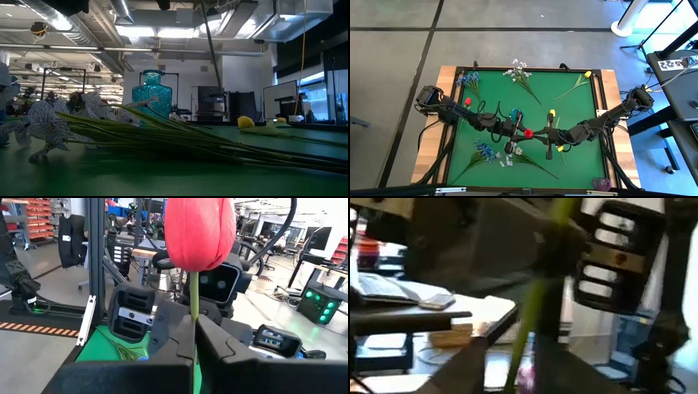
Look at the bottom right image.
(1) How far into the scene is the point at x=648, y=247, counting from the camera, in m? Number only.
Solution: 0.189
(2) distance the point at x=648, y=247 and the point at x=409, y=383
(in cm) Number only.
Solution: 55.5
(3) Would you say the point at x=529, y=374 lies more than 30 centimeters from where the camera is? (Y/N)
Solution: Y
